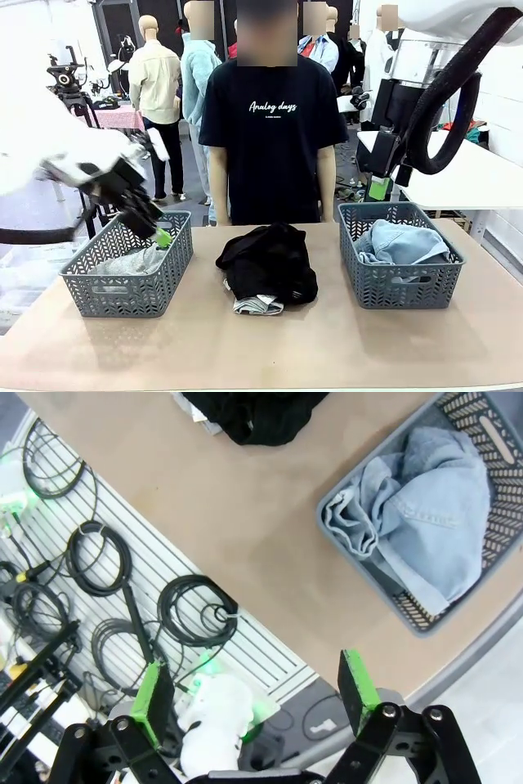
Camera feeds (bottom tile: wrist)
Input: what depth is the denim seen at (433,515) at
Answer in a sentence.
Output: It's about 0.293 m away.
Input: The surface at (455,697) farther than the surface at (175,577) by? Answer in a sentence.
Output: It's 0.720 m farther away.
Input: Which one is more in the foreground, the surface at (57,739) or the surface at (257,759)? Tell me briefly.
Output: The surface at (57,739), I think.
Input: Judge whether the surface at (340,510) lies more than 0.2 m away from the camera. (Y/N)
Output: Y.
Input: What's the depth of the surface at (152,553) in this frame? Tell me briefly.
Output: Looks like 0.617 m.
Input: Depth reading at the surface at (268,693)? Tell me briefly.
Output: Looks like 0.710 m.
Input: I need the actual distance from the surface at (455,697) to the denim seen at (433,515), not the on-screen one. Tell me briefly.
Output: Roughly 1.525 m in a straight line.
